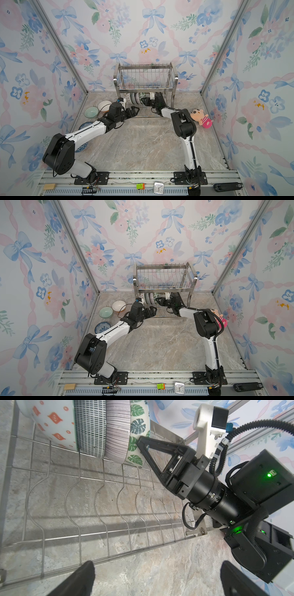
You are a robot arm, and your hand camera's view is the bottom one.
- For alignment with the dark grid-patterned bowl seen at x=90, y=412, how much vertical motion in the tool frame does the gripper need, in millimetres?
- Up by 97 mm.
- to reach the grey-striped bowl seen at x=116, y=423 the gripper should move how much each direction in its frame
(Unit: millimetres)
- Left by 58 mm / up by 86 mm / forward by 148 mm.
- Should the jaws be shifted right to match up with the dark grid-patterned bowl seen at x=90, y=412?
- No.
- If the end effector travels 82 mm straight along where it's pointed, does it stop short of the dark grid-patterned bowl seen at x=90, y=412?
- Yes.
